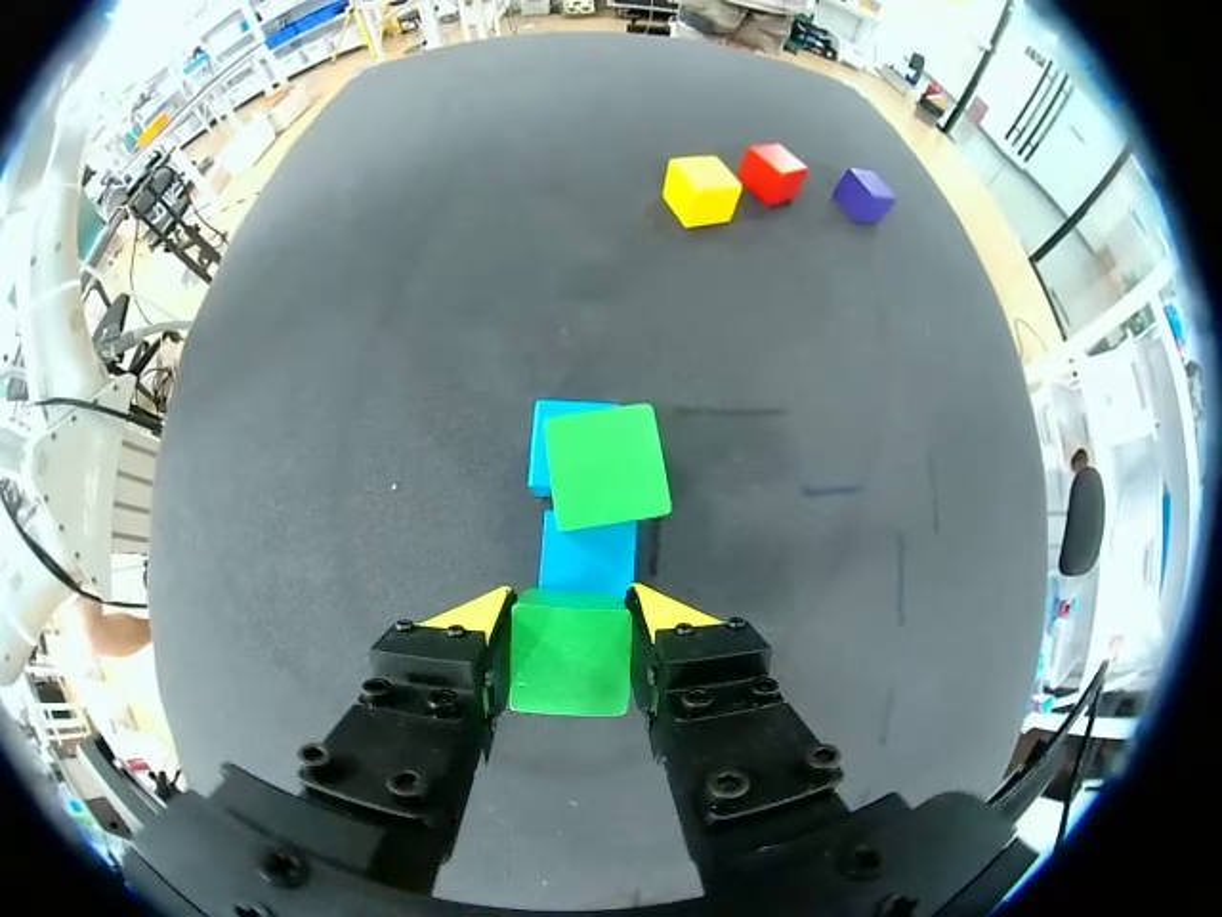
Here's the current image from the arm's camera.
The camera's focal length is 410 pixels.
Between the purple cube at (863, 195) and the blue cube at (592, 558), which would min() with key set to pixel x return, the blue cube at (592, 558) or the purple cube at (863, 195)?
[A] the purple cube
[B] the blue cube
B
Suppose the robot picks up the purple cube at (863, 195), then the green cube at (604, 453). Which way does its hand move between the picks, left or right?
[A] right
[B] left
B
